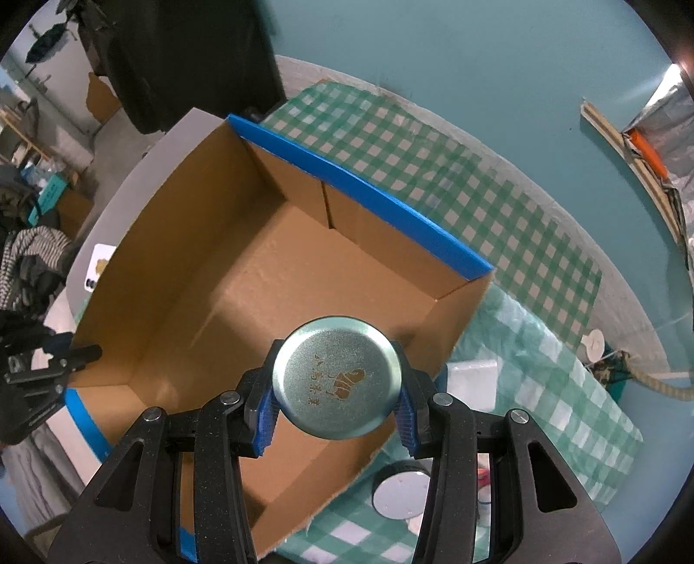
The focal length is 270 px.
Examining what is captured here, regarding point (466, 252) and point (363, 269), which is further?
point (363, 269)

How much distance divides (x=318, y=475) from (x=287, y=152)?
23.7cm

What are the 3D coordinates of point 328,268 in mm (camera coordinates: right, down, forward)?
(-6, -12, 254)

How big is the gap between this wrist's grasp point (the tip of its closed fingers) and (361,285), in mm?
126

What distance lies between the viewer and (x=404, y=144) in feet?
2.212

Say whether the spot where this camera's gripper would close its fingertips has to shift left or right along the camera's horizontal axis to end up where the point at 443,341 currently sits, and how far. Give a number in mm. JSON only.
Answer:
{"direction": "right", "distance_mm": 61}

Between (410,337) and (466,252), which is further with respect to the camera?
(410,337)

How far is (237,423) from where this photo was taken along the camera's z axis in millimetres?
70

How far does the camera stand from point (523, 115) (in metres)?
0.426

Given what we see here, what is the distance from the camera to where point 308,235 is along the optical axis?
0.865 ft

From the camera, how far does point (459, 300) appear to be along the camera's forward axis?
0.163 m

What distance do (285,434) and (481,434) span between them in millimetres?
206

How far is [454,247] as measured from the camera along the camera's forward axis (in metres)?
0.139

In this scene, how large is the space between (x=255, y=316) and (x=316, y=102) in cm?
78.7

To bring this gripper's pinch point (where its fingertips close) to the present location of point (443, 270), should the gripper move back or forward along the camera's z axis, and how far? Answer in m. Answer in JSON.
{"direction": "forward", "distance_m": 0.042}

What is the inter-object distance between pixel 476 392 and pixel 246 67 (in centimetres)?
114.5

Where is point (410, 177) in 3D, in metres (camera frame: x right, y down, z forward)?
(0.194, -0.270, 0.647)

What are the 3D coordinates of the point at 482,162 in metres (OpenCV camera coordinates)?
(0.413, -0.334, 0.619)

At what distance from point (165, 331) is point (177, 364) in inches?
1.57

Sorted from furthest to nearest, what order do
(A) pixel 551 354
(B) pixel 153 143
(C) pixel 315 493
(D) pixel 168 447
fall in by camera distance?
(B) pixel 153 143 > (A) pixel 551 354 > (C) pixel 315 493 > (D) pixel 168 447

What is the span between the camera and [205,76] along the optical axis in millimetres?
633

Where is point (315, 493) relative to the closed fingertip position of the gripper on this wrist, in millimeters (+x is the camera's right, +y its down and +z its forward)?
(-14, 102, 5)

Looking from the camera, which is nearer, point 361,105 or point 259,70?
point 361,105

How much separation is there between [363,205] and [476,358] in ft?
0.587

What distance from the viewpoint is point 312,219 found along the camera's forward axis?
0.878 ft

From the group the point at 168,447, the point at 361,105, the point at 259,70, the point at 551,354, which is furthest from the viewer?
the point at 259,70

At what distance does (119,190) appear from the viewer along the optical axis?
1.017 feet
